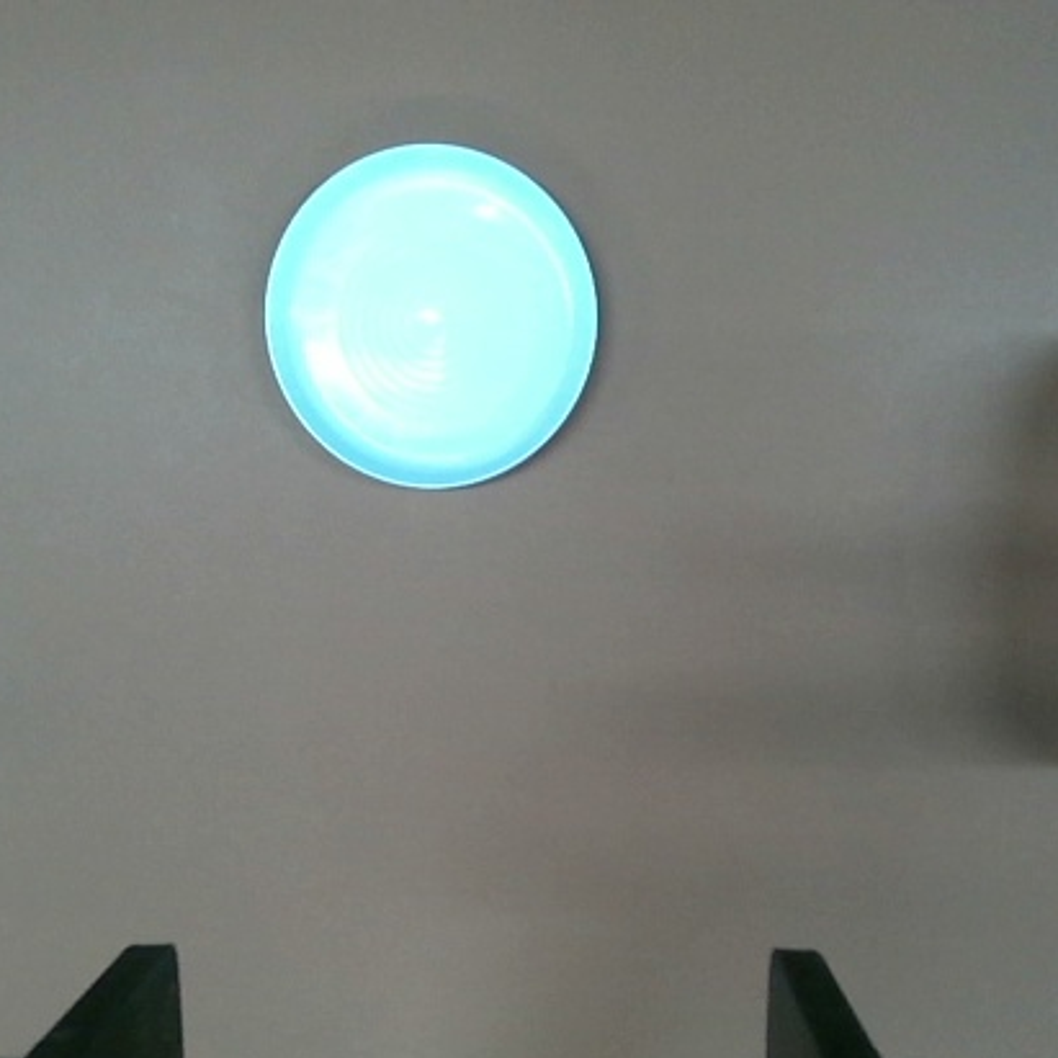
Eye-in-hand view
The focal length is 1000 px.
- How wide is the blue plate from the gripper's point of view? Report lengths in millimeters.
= 185
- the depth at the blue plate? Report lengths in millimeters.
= 565
